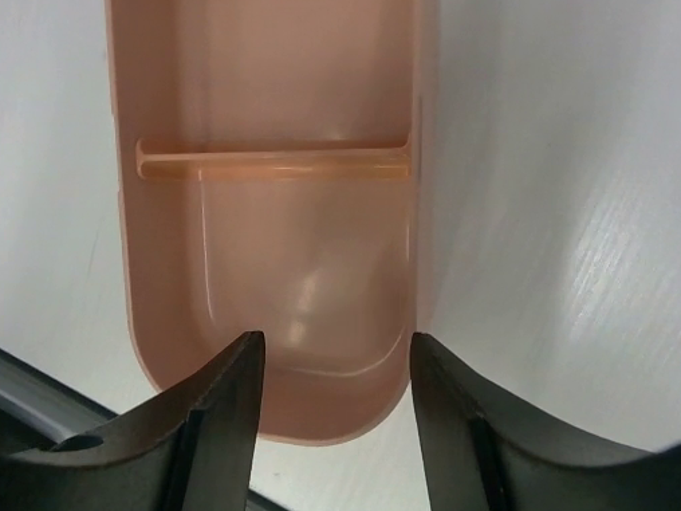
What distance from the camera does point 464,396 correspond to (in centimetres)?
9.6

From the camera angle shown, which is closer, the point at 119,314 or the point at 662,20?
the point at 662,20

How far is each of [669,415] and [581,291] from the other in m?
0.05

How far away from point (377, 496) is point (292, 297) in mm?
88

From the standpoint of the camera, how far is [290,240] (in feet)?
0.67

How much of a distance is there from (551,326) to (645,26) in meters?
0.10

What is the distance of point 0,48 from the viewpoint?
240mm

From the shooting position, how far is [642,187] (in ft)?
0.55

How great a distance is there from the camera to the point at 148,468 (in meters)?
0.06

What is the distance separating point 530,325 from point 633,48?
94mm

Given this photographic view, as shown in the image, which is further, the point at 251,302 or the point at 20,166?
the point at 20,166

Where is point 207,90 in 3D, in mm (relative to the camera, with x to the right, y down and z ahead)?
(-52, -65, 208)

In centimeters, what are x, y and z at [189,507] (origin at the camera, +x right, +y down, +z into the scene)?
(-2.3, 3.8, 7.7)

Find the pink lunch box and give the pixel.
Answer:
(270, 111)

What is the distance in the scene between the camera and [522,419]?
0.277ft

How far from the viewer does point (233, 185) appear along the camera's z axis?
21.1 cm

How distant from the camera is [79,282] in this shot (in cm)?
24.2
